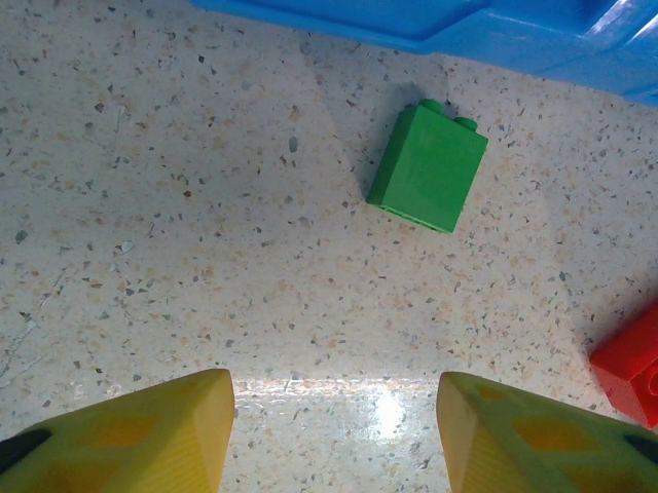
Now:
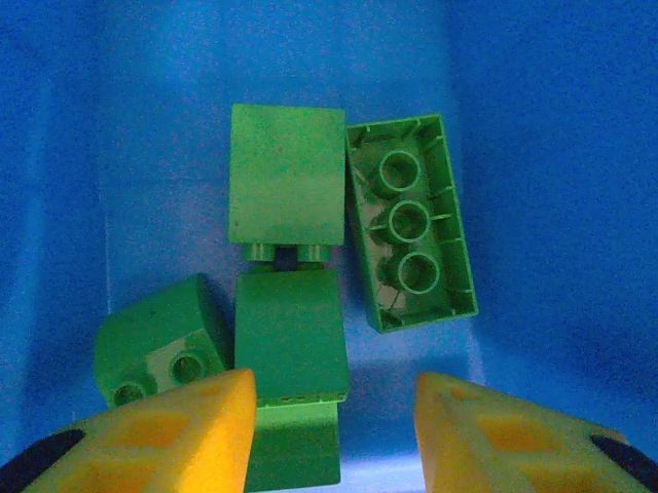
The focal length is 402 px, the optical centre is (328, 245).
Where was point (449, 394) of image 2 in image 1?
on the gripper
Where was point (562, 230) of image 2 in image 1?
out of view
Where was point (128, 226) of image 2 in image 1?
out of view
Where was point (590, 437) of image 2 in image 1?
on the gripper
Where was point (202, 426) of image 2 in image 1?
on the gripper
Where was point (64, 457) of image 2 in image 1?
on the gripper
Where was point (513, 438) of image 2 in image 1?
on the gripper
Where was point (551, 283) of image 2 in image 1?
out of view
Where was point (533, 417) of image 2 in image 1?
on the gripper
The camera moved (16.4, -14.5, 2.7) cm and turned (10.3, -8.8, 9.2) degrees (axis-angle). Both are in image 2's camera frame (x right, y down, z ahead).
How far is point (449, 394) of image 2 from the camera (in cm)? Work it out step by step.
In image 1: it moves with the camera, so can't triangulate
Estimated depth ≈ 7.6 cm
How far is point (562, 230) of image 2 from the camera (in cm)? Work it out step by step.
In image 1: out of view, so can't triangulate
Estimated depth ≈ 9.6 cm
